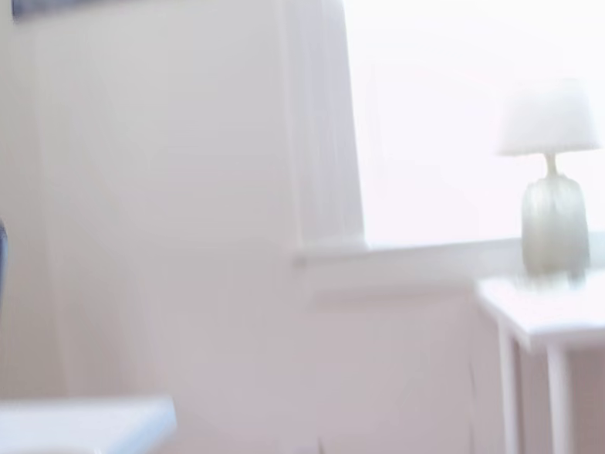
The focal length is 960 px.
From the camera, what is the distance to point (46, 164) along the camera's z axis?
210.0 cm

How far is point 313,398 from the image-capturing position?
2.07 metres

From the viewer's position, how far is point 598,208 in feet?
6.54

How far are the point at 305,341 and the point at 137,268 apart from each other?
16.12 inches

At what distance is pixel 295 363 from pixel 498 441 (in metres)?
0.48

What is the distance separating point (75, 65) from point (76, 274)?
477 millimetres

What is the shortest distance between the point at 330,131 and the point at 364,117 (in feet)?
0.28

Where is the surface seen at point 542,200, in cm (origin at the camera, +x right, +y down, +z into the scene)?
(46.2, -5.5, 180.7)

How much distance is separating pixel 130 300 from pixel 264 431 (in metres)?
0.42

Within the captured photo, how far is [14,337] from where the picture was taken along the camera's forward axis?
2.15m

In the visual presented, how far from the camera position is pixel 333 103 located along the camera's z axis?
200.9cm

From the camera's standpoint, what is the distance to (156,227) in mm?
2082

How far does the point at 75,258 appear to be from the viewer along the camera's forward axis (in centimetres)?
211.1

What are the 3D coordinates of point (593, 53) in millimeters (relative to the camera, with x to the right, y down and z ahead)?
(619, -386, 1961)

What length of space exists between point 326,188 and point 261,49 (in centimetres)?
33.4

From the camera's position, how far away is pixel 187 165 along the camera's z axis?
2062 millimetres

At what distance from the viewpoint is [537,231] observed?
1.82m

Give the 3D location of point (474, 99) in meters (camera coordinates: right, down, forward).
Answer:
(0.365, -0.276, 2.008)
